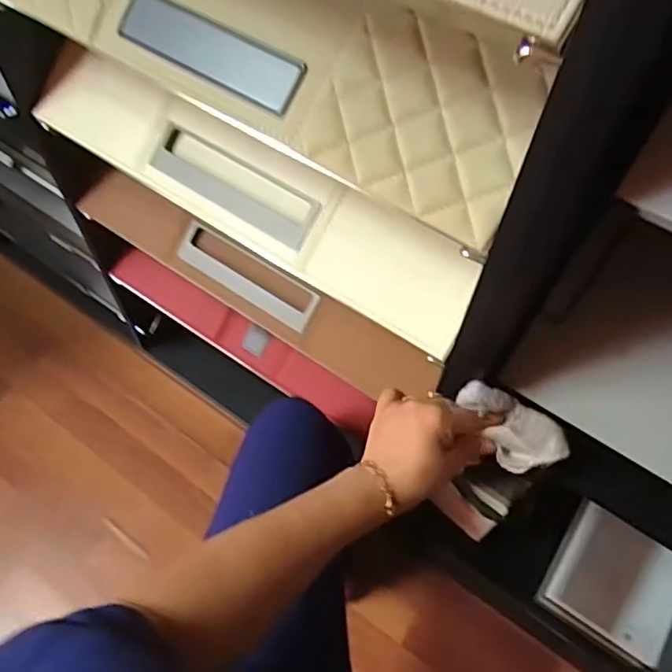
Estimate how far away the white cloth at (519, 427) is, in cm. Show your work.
Opposite edges: (476, 379), (539, 467)
Physical size ≈ 9.3 cm
Size in pixels = √((539 - 476)² + (467 - 379)²) = 108 px
Focal length ≈ 590 px
Depth = focal length · physical size / size in pixels = 590 · 9.3 / 108 = 50.8 cm
